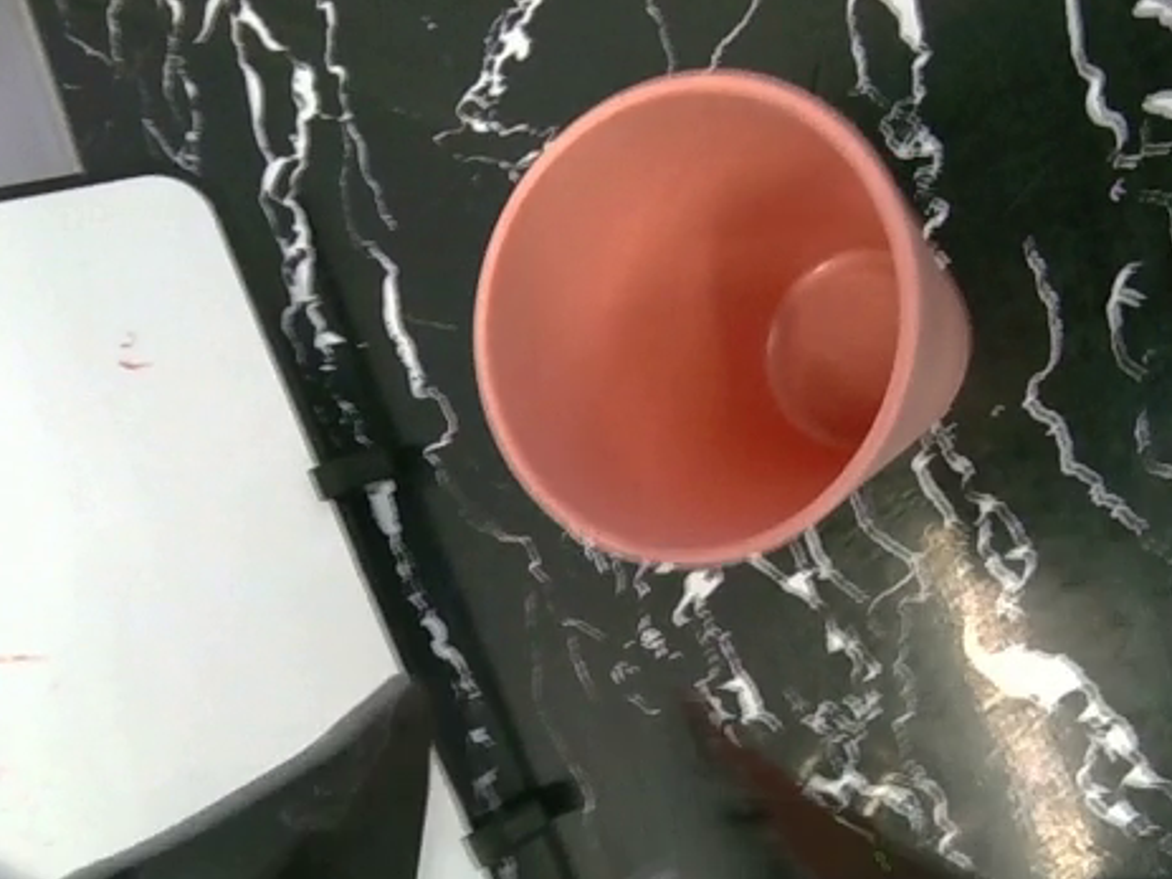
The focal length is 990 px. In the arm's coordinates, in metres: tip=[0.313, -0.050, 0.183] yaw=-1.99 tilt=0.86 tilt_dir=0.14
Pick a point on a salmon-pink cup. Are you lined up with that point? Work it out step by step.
Salmon-pink cup: at (725, 322)
Spot straight below the gripper: (860, 557)
Gap right in the picture ≈ -0.035 m
Gap up in the picture ≈ 0.068 m
Picture right, in the arm's axes = (cos(yaw), sin(yaw)) = (cos(-1.99), sin(-1.99)) = (-0.407, -0.913)
Picture up, in the arm's axes = (-sin(yaw), cos(yaw)) = (0.913, -0.407)
Move = gap right * picture right + gap up * picture up = -0.035 * (-0.407, -0.913) + 0.068 * (0.913, -0.407) = (0.076, 0.004) m
Goal = tip + move = (0.313, -0.050) + (0.076, 0.004) = (0.389, -0.046) m
Length of the move = sqrt(0.076^2 + 0.004^2) = 0.076 m
Lined up (within 0.02 m)? 0.076 >= 0.02, so no
